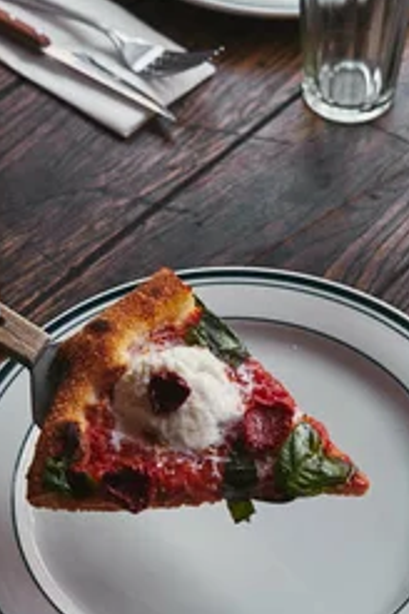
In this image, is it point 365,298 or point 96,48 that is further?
point 96,48

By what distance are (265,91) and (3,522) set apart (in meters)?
0.54

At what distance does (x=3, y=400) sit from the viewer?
1101 millimetres

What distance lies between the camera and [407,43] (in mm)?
1430

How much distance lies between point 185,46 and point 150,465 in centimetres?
55

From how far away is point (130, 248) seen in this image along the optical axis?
1252 millimetres

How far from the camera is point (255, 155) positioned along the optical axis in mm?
1327

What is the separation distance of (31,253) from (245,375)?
0.93 feet

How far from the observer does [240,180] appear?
1.31m

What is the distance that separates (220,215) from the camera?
128cm

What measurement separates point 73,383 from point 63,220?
0.28 metres

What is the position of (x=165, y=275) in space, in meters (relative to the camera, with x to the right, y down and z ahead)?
(-0.03, -0.02, 1.08)

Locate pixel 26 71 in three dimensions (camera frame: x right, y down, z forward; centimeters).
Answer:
(-17, -22, 139)

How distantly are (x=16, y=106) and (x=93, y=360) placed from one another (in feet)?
1.36

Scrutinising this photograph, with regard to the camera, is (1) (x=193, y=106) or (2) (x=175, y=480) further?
(1) (x=193, y=106)

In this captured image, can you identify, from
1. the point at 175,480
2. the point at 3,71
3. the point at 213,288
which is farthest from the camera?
the point at 3,71

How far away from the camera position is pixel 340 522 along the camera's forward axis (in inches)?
41.2

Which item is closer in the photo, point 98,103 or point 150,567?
point 150,567

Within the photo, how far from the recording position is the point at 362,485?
3.29 ft

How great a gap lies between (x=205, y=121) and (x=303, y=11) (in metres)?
0.13

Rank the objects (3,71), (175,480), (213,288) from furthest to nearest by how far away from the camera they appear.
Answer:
(3,71) > (213,288) > (175,480)

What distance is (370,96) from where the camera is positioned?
4.46 feet

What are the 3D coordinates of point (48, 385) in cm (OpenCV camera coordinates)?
(-11, 6, 104)
